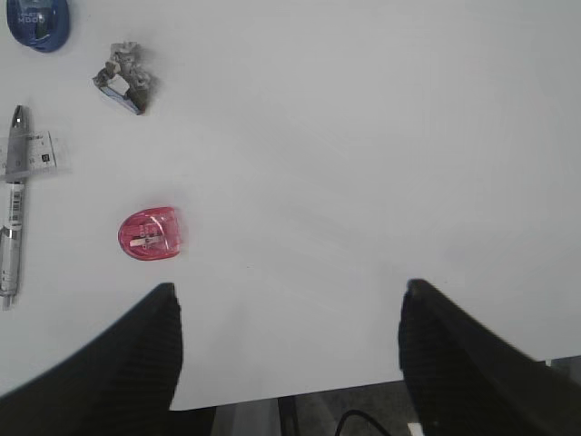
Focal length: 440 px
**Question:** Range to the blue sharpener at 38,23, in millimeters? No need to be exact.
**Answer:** about 304 millimetres

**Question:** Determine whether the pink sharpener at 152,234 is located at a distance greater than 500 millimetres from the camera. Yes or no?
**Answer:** no

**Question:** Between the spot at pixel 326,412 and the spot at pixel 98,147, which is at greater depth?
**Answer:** the spot at pixel 326,412

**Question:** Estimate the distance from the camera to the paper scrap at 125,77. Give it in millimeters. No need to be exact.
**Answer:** about 305 millimetres

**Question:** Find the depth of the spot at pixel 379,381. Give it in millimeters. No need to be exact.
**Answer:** about 349 millimetres

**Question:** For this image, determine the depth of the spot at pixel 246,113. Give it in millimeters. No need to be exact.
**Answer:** about 329 millimetres

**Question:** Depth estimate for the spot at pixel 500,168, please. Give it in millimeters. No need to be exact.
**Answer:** about 335 millimetres

